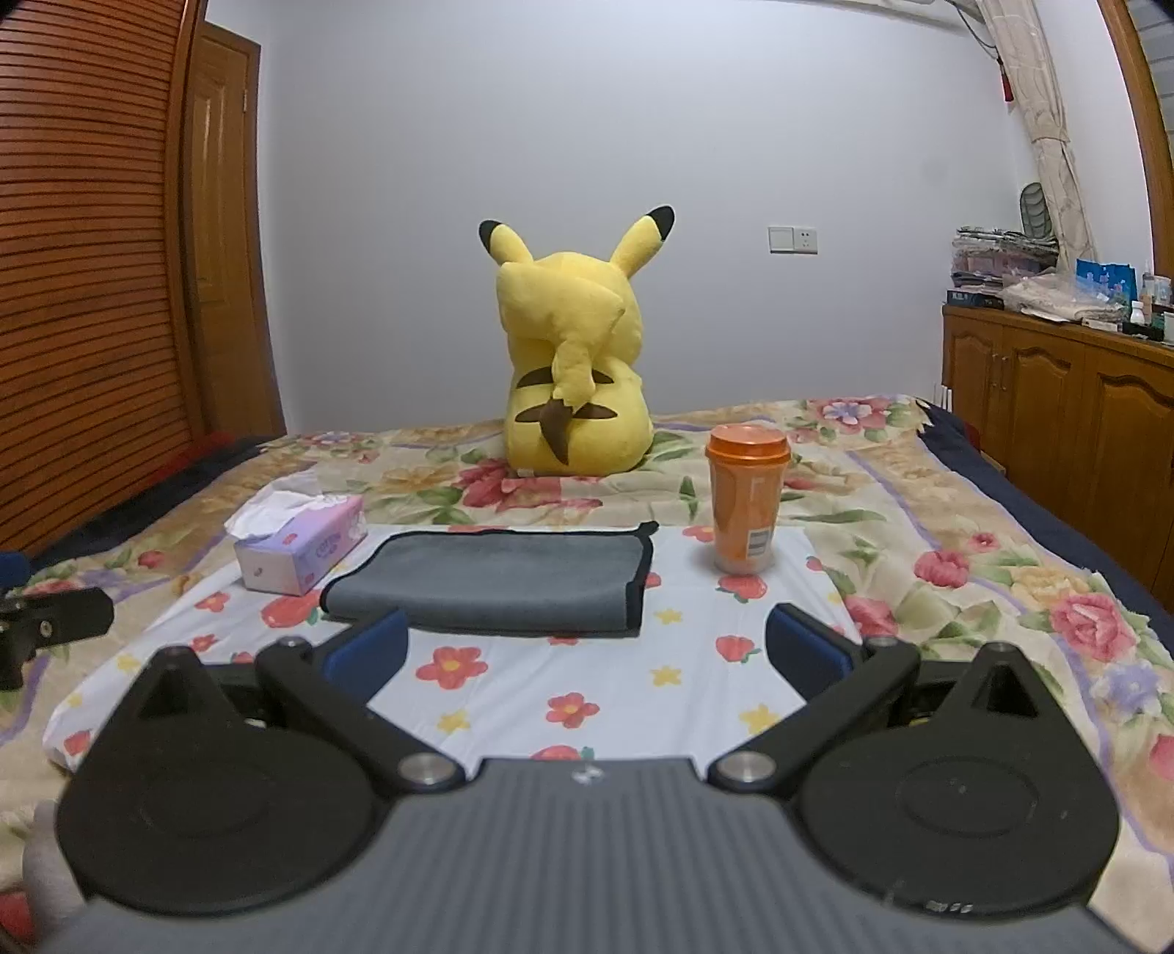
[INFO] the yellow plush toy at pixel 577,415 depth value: 80.3 centimeters.
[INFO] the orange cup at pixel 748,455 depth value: 46.8 centimeters.
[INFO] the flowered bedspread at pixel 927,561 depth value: 52.2 centimeters.
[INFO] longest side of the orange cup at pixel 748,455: 14.4 centimeters.
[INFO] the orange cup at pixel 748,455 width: 6.4 centimeters.
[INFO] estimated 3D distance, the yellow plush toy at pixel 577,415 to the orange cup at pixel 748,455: 37.9 centimeters.
